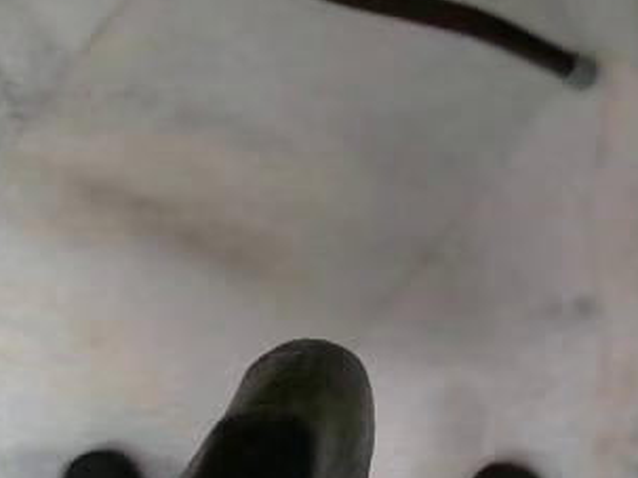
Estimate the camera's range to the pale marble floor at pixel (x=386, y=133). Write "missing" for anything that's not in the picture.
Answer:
Roughly 68.2 cm from the viewpoint.
